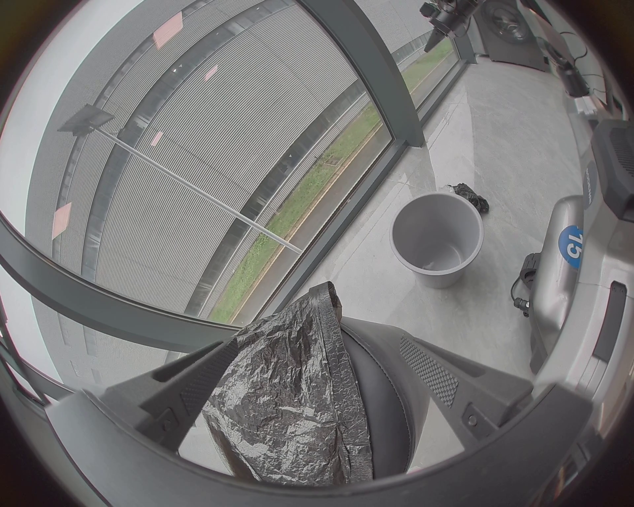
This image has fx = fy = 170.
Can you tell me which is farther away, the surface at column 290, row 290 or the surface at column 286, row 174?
surface at column 290, row 290
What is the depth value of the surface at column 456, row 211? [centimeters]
35.7
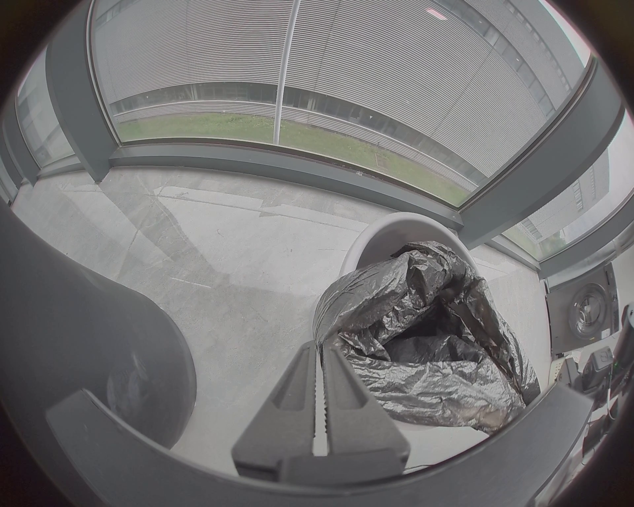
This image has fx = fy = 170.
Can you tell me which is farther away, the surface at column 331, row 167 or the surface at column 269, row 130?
surface at column 331, row 167
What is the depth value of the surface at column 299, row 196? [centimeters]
44.9
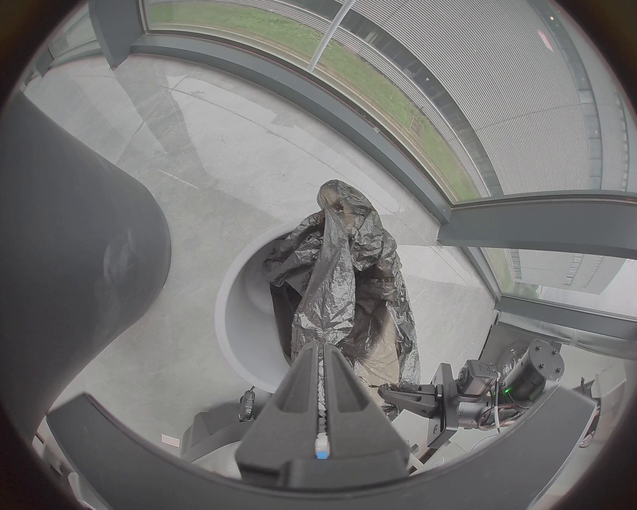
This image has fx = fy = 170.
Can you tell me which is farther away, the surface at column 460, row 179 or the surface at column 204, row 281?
surface at column 460, row 179
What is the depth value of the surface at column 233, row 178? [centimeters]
34.7
